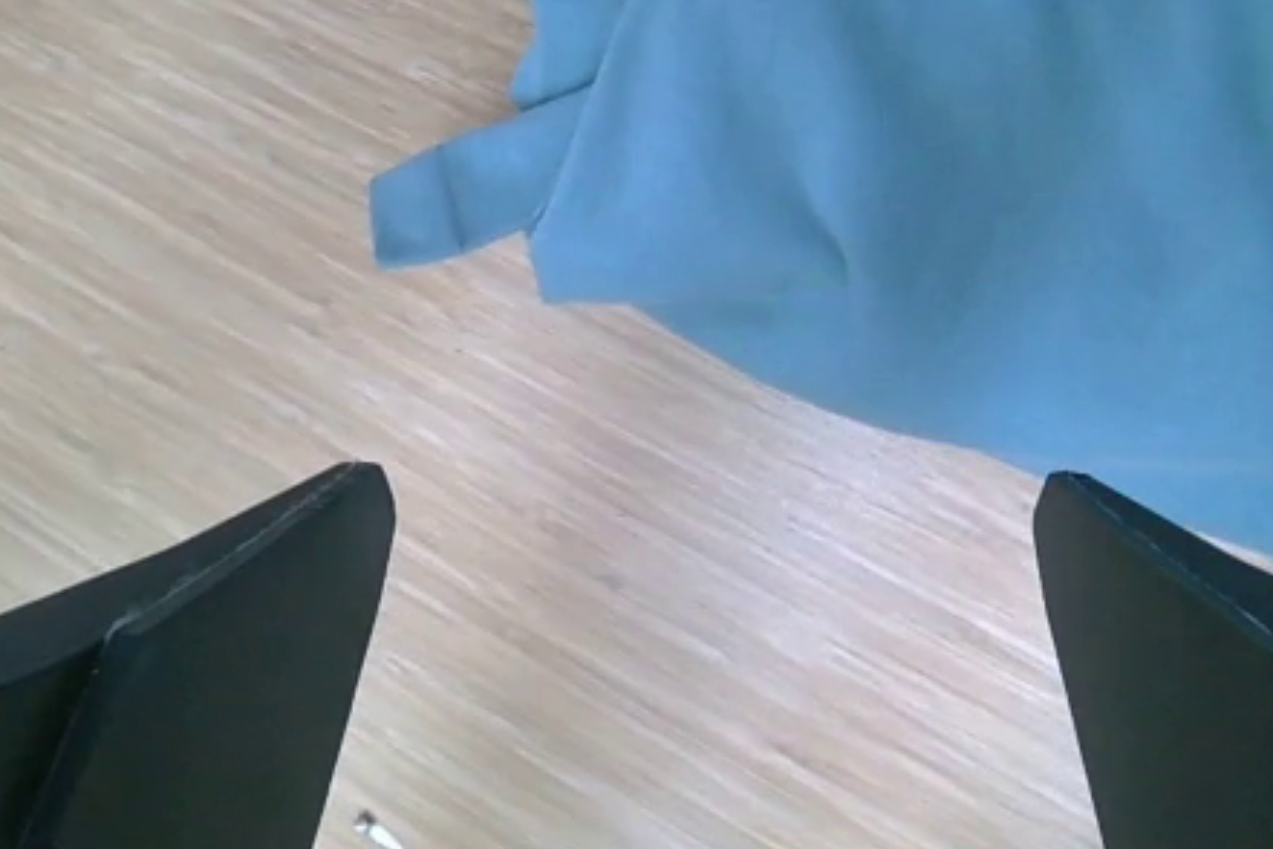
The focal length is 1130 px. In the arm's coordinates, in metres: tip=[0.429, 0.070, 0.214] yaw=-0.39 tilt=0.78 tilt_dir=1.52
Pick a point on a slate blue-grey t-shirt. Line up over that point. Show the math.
Slate blue-grey t-shirt: at (1098, 70)
Going straight down, the gripper lands at: (902, 345)
Error right in the image: about 0.046 m
Error up in the image: about 0.069 m
Image right, in the arm's axes = (cos(yaw), sin(yaw)) = (cos(-0.39), sin(-0.39)) = (0.925, -0.380)
Image up, in the arm's axes = (-sin(yaw), cos(yaw)) = (0.380, 0.925)
Move = error right * image right + error up * image up = 0.046 * (0.925, -0.380) + 0.069 * (0.380, 0.925) = (0.069, 0.046) m
Target = tip + move = (0.429, 0.070) + (0.069, 0.046) = (0.498, 0.116) m
Length of the move = sqrt(0.069^2 + 0.046^2) = 0.083 m
Lined up already (within 0.02 m)? 0.083 >= 0.02, so no
